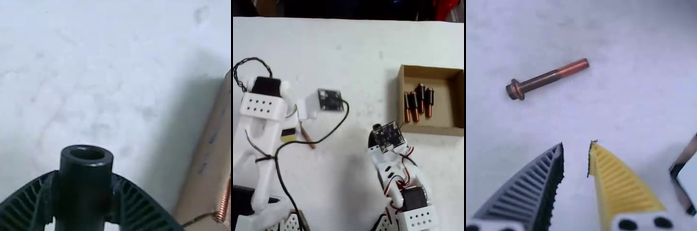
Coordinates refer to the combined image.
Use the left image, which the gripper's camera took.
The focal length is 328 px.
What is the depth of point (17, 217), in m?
0.102
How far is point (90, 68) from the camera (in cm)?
24.4
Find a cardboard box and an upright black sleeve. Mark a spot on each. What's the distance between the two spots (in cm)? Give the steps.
Cardboard box: at (226, 137), depth ≈ 18.5 cm
Upright black sleeve: at (84, 196), depth ≈ 12.0 cm
Difference in the image plane ≈ 8.1 cm
Depth difference = 18.5 - 12.0 = 6.5 cm
Distance = √(difference in the image plane² + depth difference²) = √(8.1² + 6.5²) = 10.4 cm
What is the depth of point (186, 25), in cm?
29.4
